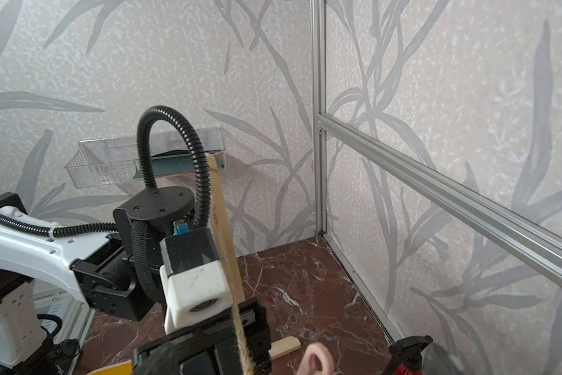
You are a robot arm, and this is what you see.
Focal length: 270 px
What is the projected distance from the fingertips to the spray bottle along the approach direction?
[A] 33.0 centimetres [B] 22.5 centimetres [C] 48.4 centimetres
[B]
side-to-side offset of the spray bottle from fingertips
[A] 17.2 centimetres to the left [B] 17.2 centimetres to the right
[B]
